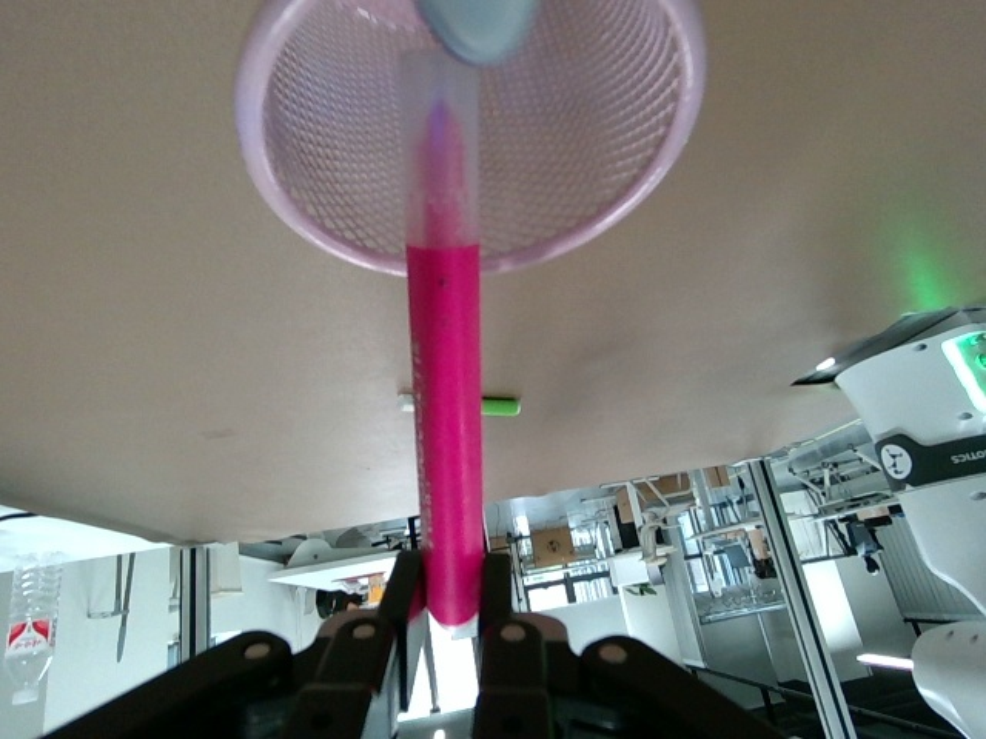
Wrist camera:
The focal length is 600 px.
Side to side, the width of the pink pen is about 14 mm.
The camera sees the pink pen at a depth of 110 mm.
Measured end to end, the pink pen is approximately 125 mm.
